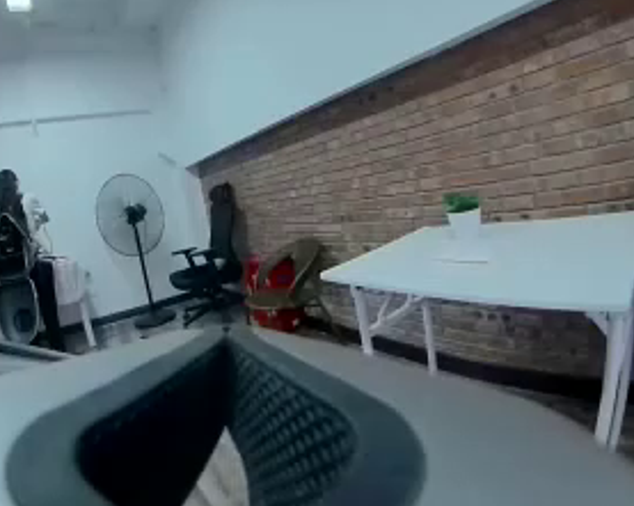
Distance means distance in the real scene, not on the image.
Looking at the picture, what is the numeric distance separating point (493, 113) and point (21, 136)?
3.653 meters

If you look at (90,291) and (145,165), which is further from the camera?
(145,165)

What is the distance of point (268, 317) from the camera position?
2.421m

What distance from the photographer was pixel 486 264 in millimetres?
885

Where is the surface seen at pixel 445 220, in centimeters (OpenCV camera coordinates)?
(56.8, -12.6, 156.3)

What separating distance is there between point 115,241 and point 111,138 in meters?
1.082

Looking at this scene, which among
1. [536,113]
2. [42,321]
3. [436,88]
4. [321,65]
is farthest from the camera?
[42,321]

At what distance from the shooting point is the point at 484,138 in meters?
1.307

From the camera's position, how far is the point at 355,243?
6.621 feet

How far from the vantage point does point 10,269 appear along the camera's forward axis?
5.762 feet

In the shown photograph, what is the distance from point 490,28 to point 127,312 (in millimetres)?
3514

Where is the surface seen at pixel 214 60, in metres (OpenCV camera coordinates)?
(-0.760, -1.482, 2.322)

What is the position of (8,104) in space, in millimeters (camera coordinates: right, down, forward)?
(-2899, -1282, 2227)

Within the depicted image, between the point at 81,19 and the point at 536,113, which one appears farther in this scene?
the point at 81,19

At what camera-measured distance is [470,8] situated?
1.019 m

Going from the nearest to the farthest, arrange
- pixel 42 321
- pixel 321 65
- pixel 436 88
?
pixel 436 88, pixel 321 65, pixel 42 321

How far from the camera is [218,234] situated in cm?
295.6

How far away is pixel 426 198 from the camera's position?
159.3 cm

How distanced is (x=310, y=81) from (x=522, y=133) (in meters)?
1.049

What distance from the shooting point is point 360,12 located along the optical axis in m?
1.327

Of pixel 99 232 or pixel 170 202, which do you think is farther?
pixel 170 202

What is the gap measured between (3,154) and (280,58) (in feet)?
9.036

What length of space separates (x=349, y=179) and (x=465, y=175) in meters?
0.664
